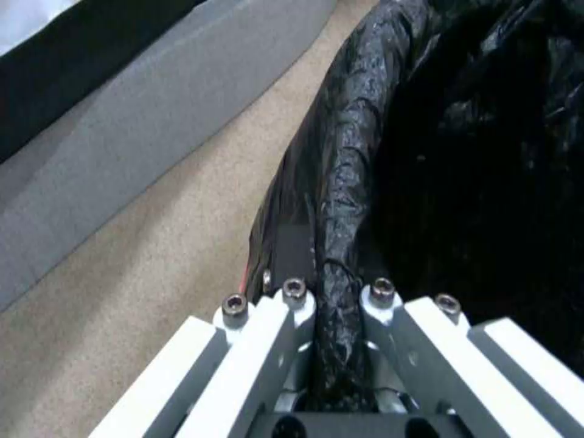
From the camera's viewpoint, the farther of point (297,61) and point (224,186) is point (297,61).
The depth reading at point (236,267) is 49 centimeters.
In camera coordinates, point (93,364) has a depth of 41 centimeters.
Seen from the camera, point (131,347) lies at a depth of 43 centimeters.
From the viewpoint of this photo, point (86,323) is 44 centimeters away.
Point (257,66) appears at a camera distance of 64 centimeters.
